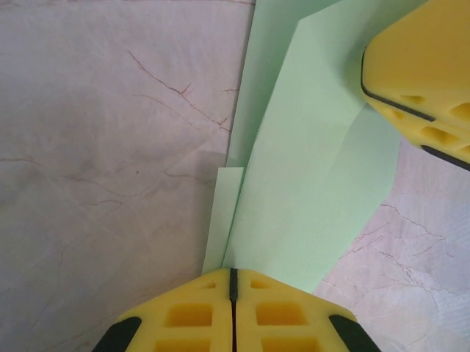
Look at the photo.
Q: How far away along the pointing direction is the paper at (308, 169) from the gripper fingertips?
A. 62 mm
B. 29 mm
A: B.
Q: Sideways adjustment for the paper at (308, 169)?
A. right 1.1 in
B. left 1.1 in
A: A.
